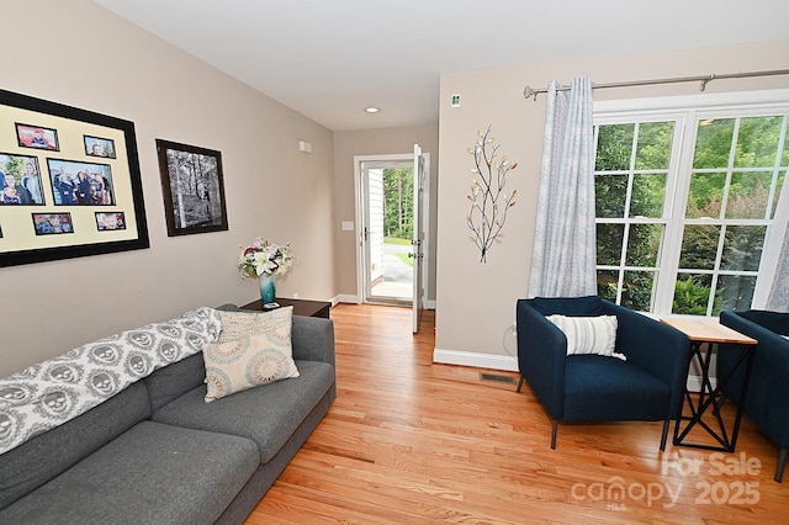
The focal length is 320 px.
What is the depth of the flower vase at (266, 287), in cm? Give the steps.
Opposite edges: (266, 274), (269, 303)
Actual span ≈ 23.9 cm
Span in the image = √((269 - 266)² + (303 - 274)²) = 29 px
Depth = focal length · actual span / span in the image = 320 · 23.9 / 29 = 263.7 cm
